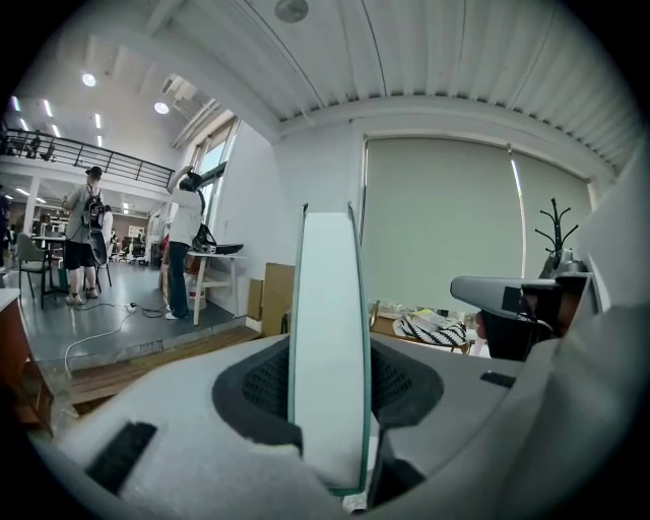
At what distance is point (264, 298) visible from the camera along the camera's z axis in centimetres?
154.0

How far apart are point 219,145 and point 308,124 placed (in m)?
2.87

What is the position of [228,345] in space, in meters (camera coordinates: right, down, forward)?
(-0.862, 0.752, 1.101)

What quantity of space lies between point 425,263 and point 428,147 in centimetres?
120.3

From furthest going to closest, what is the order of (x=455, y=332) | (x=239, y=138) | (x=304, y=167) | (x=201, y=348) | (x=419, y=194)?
(x=239, y=138)
(x=304, y=167)
(x=419, y=194)
(x=201, y=348)
(x=455, y=332)

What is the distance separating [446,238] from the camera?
45.83 inches

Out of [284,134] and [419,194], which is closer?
[419,194]

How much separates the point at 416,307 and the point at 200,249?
2145mm

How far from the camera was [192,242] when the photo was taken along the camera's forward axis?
48.51 inches

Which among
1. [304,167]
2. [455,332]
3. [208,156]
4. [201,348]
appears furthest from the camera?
[208,156]

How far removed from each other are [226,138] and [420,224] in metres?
4.08

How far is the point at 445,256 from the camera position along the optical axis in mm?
1167

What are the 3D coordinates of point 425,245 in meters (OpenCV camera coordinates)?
(0.885, -0.134, 1.236)

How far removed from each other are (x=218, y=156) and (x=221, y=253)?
278.1cm

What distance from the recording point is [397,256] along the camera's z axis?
1.32m

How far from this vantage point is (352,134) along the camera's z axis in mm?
1322

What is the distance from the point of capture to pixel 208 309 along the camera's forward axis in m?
1.53

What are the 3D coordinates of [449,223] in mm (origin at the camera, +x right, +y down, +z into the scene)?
(1113, -329, 1152)

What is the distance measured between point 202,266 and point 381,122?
2.27m

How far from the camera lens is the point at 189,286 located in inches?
54.13

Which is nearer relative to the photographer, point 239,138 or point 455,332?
point 455,332

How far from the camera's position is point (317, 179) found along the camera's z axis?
56.91 inches

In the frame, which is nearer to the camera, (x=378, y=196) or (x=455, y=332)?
(x=455, y=332)
